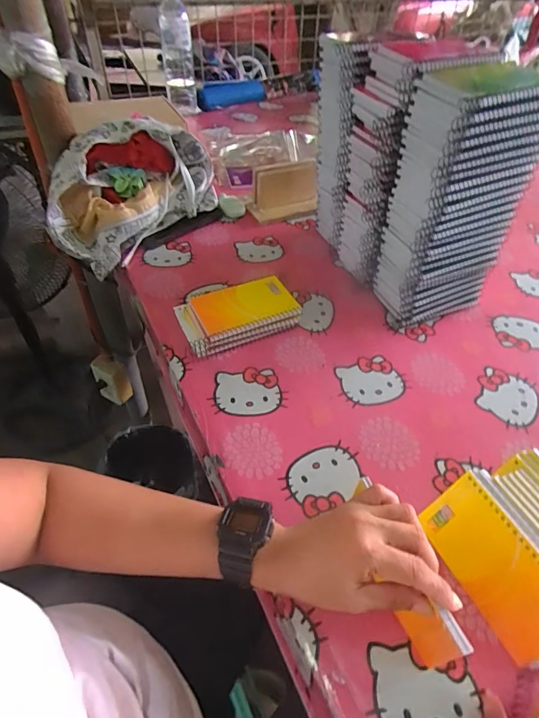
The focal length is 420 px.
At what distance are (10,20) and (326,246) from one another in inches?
22.08

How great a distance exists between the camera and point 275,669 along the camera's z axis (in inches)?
37.93

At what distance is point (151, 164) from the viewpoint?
2.413ft

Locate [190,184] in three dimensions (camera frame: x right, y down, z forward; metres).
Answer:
(-0.141, -0.312, 0.755)

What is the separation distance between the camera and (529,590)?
1.075ft

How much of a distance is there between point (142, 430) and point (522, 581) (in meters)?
0.872

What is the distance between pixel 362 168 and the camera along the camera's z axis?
0.591 m

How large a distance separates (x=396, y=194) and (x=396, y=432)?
0.295m

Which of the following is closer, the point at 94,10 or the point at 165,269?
the point at 165,269

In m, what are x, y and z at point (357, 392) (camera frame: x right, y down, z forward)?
(0.107, 0.041, 0.515)

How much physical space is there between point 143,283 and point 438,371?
0.444 meters

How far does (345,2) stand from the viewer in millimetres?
1394

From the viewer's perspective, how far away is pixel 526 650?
32.6cm

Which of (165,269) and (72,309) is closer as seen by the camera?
(165,269)

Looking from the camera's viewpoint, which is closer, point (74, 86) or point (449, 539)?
point (449, 539)

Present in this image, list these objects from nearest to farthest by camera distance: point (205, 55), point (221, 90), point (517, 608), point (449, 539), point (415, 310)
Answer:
point (517, 608) → point (449, 539) → point (415, 310) → point (221, 90) → point (205, 55)

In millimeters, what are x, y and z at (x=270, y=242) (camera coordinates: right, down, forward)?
(2, -206, 745)

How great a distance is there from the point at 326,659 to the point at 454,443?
0.839 ft

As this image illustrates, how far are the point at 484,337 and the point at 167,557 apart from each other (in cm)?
49.8

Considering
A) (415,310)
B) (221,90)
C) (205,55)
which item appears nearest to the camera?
(415,310)

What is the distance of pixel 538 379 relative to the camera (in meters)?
0.539

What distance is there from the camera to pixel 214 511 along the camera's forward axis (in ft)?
1.133

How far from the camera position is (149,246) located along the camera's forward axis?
27.88 inches
